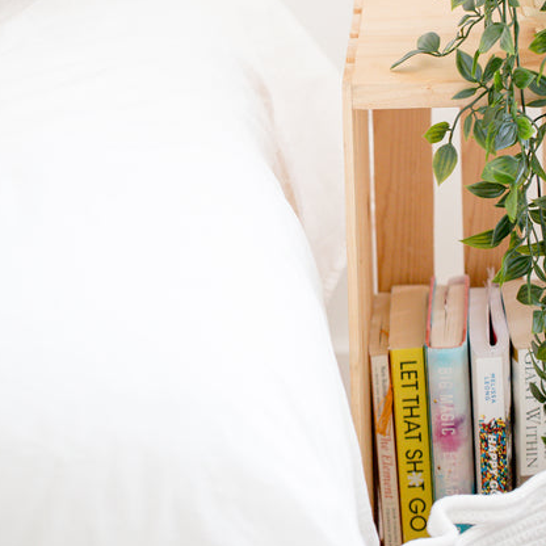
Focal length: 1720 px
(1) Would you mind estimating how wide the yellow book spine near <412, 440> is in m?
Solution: About 0.03m, judging by the image.
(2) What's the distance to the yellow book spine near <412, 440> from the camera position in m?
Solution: Somewhere near 1.42m.
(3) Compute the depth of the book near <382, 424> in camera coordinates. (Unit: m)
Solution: That's 1.43m.
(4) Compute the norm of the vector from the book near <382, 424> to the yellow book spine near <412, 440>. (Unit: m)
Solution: The distance is about 0.03m.
